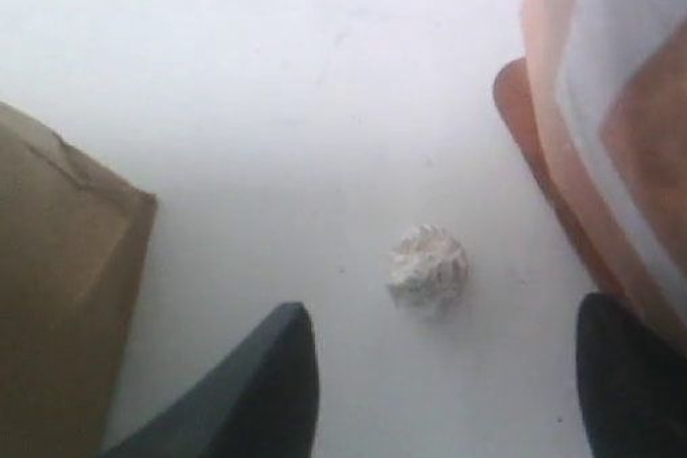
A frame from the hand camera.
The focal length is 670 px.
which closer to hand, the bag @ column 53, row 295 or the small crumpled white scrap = small crumpled white scrap
